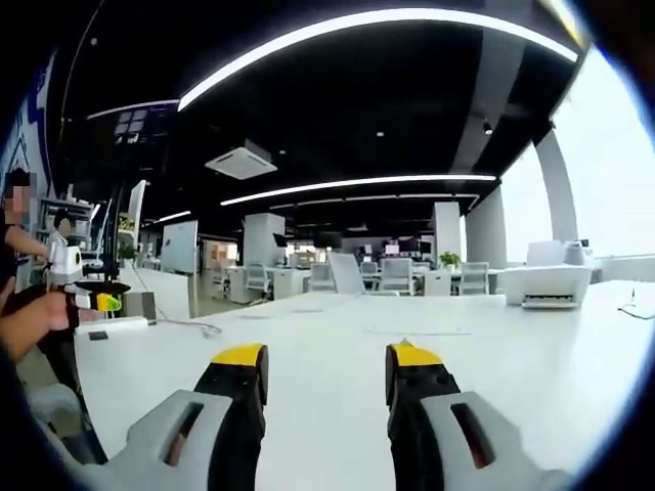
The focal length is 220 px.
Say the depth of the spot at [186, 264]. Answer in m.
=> 2.06 m
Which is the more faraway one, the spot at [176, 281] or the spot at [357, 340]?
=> the spot at [176, 281]
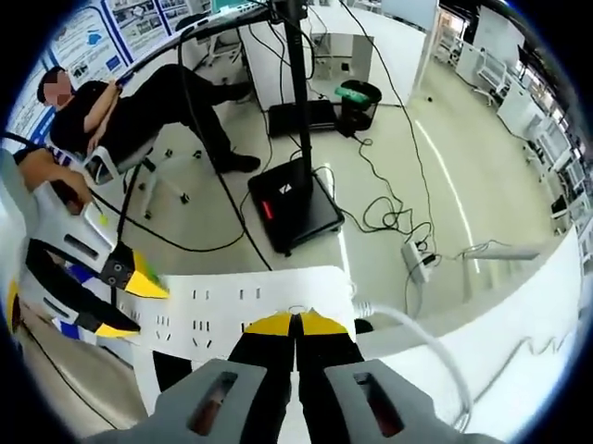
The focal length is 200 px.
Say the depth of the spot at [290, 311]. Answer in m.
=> 0.12 m
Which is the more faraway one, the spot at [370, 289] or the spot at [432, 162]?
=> the spot at [432, 162]
